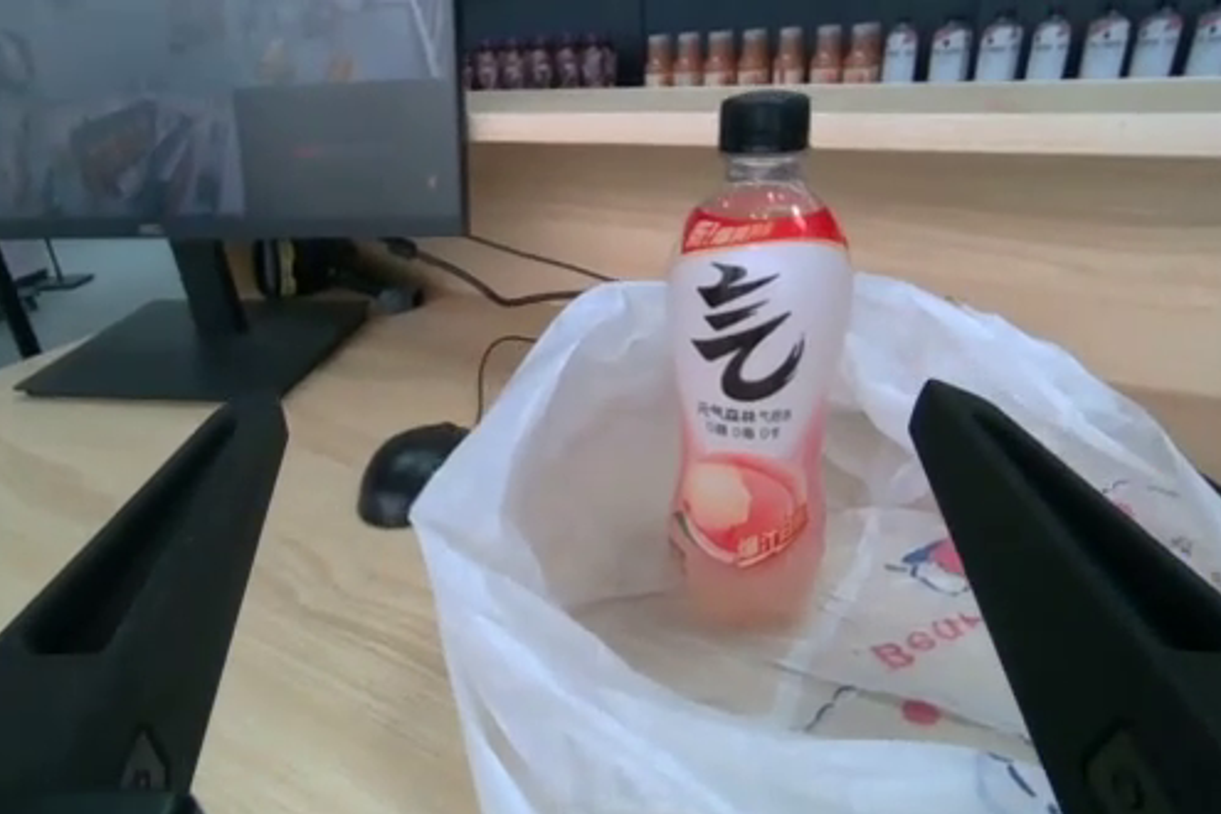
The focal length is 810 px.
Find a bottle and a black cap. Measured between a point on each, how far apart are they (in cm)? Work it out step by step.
Bottle: pixel (760, 270), depth ~ 26.7 cm
Black cap: pixel (765, 114), depth ~ 26.3 cm
Difference in the image plane ~ 5.0 cm
Depth difference = 26.7 - 26.3 = 0.4 cm
Straight-line distance = sqrt(difference in the image plane**2 + depth difference**2) = sqrt(5.0**2 + 0.4**2) = 5.0 cm
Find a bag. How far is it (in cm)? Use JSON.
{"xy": [793, 778], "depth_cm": 24.3}
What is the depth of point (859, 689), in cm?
31.4
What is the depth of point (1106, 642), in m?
0.077
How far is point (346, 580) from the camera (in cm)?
41.2
